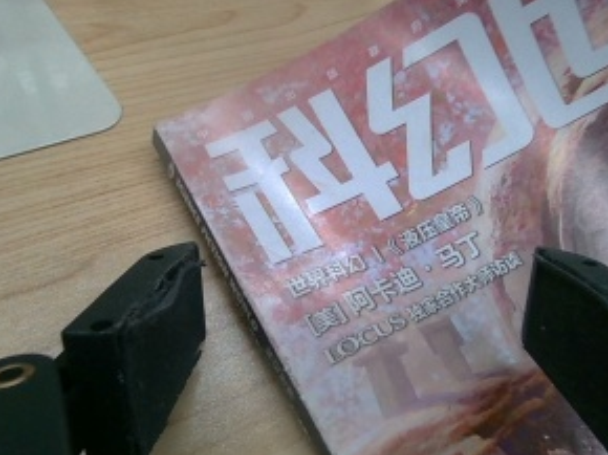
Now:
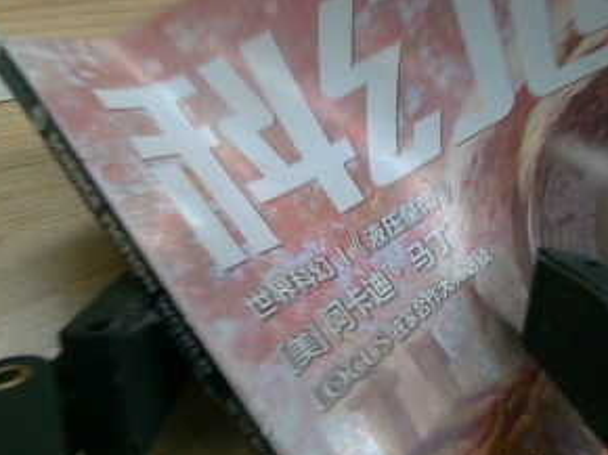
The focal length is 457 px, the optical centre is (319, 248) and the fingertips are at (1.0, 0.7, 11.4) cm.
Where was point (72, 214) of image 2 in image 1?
[153, 235]
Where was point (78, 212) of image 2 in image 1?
[158, 233]
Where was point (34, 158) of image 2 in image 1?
[122, 183]
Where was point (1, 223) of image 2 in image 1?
[93, 244]
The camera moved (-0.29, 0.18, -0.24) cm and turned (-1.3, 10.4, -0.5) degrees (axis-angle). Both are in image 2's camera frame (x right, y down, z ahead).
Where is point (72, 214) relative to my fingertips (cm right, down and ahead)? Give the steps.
In image 1: (153, 235)
Lens distortion: small, but the shift is too small to rely on once the turn is undone
Depth by eye ≈ 10.7 cm
Right of the camera = (x - centre x) × depth / focal length = (72 - 319) × 10.7 / 457 = -5.8 cm
Down from the camera = (y - centre y) × depth / focal length = (214 - 248) × 10.7 / 457 = -0.8 cm
Offset = (right, down, depth) - fingertips = (-5.8, -0.8, 10.7) - (1.0, 0.7, 11.4) = (-6.8, -1.5, -0.7) cm
Would the fingertips close on that exact spot? no
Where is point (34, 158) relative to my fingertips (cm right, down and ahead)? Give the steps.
In image 1: (122, 183)
Lens distortion: small
With the camera's turn undone = (122, 183) rotated by (1.3, -10.4, 0.5) degrees = (14, 163)
Shift in x = 14 - 34 = -20 px
Pixels from centre = 14 - 319 = -305 px
Depth = (focal length × move right - pixels from centre × move ahead) / shift = (457 × (-0.29) - (-305) × (-0.24)) / (-20) = (-132.53 - 73.2) / (-20) = -205.73 / (-20) = 10.3 cm
Right of the camera = (x - centre x) × depth / focal length = (34 - 319) × 10.3 / 457 = -6.4 cm
Down from the camera = (y - centre y) × depth / focal length = (158 - 248) × 10.3 / 457 = -2.0 cm
Offset = (right, down, depth) - fingertips = (-6.4, -2.0, 10.3) - (1.0, 0.7, 11.4) = (-7.4, -2.7, -1.1) cm
Would the fingertips close on that exact spot? no
